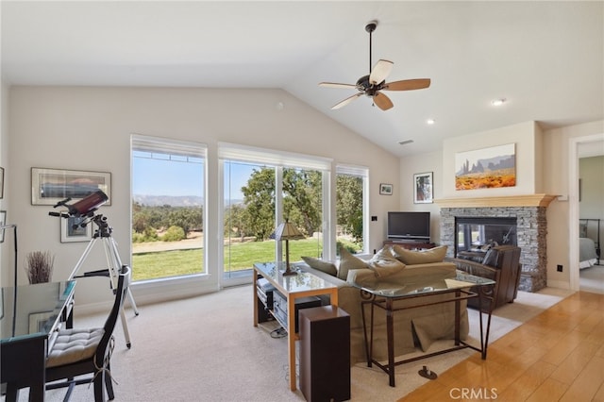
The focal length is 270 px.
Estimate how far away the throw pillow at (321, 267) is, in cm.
270.1
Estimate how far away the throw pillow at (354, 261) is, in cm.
244.5
